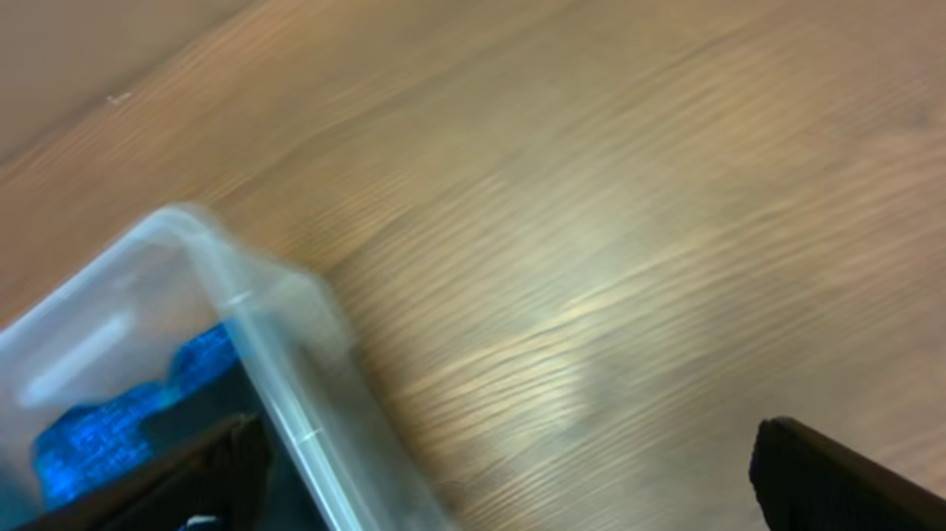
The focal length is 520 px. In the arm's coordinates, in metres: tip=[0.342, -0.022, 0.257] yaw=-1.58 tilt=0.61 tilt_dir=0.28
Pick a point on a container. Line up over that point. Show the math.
Container: at (102, 312)
Spot straight below the gripper: (588, 361)
Error right in the picture ~ -0.293 m
Error up in the picture ~ 0.029 m
Picture right, in the arm's axes = (cos(yaw), sin(yaw)) = (cos(-1.58), sin(-1.58)) = (-0.009, -1.000)
Picture up, in the arm's axes = (-sin(yaw), cos(yaw)) = (1.000, -0.009)
Move = error right * picture right + error up * picture up = -0.293 * (-0.009, -1.000) + 0.029 * (1.000, -0.009) = (0.032, 0.293) m
Target = tip + move = (0.342, -0.022) + (0.032, 0.293) = (0.374, 0.271) m
Distance to move = sqrt(0.032**2 + 0.293**2) = 0.295 m
Already lined up (within 0.02 m)? 0.295 >= 0.02, so no
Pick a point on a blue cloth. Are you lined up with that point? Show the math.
Blue cloth: at (90, 448)
Spot straight below the gripper: (588, 361)
Error right in the picture ~ -0.323 m
Error up in the picture ~ -0.059 m
Picture right, in the arm's axes = (cos(yaw), sin(yaw)) = (cos(-1.58), sin(-1.58)) = (-0.009, -1.000)
Picture up, in the arm's axes = (-sin(yaw), cos(yaw)) = (1.000, -0.009)
Move = error right * picture right + error up * picture up = -0.323 * (-0.009, -1.000) + (-0.059) * (1.000, -0.009) = (-0.056, 0.324) m
Target = tip + move = (0.342, -0.022) + (-0.056, 0.324) = (0.286, 0.302) m
Distance to move = sqrt((-0.056)**2 + 0.324**2) = 0.329 m
Lined up (within 0.02 m)? 0.329 >= 0.02, so no
